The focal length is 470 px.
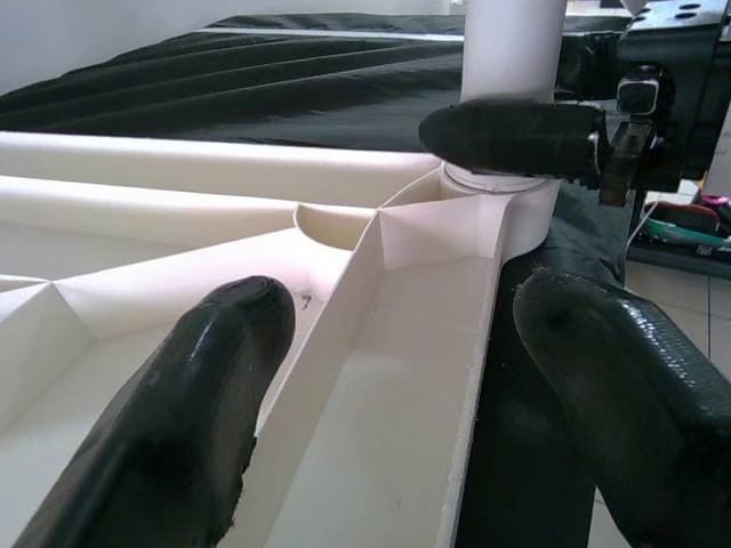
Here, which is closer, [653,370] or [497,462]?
[653,370]

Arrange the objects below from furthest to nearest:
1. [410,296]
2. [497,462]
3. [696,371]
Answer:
[410,296], [497,462], [696,371]

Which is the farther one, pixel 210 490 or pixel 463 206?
pixel 463 206

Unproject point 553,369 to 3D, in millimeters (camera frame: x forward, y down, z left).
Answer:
(89, 19, -35)

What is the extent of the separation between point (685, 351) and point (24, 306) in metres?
0.210

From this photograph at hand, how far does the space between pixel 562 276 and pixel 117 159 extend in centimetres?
25.6

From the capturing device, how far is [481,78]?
0.187m

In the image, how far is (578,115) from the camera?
16.0cm

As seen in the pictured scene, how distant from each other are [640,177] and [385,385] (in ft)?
0.409

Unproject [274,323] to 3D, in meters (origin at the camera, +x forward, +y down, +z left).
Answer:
(0.090, 0.010, 0.019)

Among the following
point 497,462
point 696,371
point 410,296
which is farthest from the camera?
point 410,296

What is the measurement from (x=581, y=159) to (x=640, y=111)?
0.025 meters

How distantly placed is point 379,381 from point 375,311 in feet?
0.125

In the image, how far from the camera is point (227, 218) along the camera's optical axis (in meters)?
0.219

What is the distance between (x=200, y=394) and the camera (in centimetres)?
6.1

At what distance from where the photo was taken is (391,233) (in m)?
0.207

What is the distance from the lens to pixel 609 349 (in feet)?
0.231

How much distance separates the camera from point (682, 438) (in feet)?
0.188

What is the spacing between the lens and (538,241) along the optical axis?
223 millimetres

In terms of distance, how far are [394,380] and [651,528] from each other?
0.348 ft

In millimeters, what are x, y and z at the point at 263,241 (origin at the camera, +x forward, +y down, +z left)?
(185, -12, 44)

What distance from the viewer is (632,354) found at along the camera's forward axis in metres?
0.066
